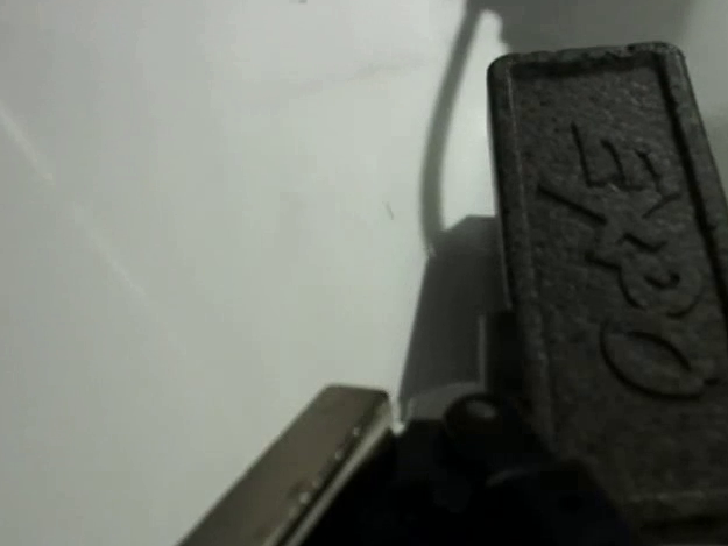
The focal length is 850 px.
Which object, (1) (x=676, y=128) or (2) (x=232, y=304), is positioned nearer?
(1) (x=676, y=128)

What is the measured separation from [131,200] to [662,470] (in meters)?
0.198

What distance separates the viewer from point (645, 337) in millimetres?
149

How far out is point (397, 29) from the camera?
285 millimetres

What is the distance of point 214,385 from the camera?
0.240 meters

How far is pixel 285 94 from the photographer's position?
28.4 cm

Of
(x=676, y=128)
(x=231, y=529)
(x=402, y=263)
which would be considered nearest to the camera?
(x=231, y=529)

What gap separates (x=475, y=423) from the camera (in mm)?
118

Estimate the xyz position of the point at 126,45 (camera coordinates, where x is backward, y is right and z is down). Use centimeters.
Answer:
(-32.0, -8.2, -8.0)

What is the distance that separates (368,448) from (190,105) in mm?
206

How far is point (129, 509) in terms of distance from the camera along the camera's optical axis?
23.4 centimetres

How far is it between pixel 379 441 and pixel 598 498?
0.033m

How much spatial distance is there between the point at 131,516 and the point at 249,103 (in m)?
0.132

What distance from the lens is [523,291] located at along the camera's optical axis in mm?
154

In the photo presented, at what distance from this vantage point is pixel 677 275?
0.506 feet

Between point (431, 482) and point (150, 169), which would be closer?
point (431, 482)

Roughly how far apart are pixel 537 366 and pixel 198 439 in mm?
119

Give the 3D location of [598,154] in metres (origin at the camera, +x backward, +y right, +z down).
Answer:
(-0.172, 0.048, -0.025)

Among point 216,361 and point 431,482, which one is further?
point 216,361

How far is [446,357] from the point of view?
224 mm

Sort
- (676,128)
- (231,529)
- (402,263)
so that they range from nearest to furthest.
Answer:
1. (231,529)
2. (676,128)
3. (402,263)

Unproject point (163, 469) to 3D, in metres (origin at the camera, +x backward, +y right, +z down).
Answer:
(-0.235, -0.051, 0.052)

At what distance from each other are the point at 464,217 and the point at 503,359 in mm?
104
